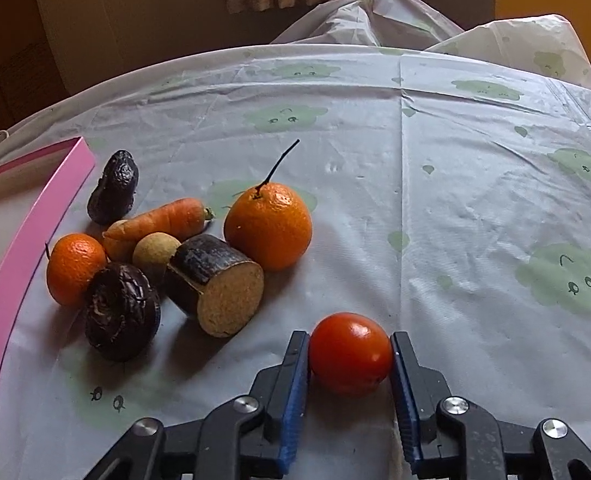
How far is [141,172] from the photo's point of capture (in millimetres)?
236

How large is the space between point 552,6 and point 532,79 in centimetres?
73.8

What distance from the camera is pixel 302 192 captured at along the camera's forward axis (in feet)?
0.627

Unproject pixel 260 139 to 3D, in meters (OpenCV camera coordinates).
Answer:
(-0.027, -0.072, 0.235)

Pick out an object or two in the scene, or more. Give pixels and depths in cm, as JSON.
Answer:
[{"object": "red tomato", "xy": [349, 353], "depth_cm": 10.1}, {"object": "small tan fruit", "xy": [154, 250], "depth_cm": 14.9}, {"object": "carrot", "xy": [160, 222], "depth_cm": 16.3}]

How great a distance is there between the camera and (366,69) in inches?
11.75

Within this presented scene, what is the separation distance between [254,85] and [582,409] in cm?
34.4

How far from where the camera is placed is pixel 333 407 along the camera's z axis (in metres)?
0.110

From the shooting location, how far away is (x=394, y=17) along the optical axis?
55.2 cm

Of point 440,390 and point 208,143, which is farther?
point 208,143

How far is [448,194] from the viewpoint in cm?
17.4

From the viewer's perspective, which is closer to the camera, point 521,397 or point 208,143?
point 521,397

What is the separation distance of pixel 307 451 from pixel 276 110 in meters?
0.240

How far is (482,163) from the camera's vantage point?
0.188 m

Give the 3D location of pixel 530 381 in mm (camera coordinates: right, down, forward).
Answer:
(91, 57, 100)

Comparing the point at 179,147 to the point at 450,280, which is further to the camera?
the point at 179,147

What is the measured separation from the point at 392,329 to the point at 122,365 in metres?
0.123

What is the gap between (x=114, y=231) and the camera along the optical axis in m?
0.159
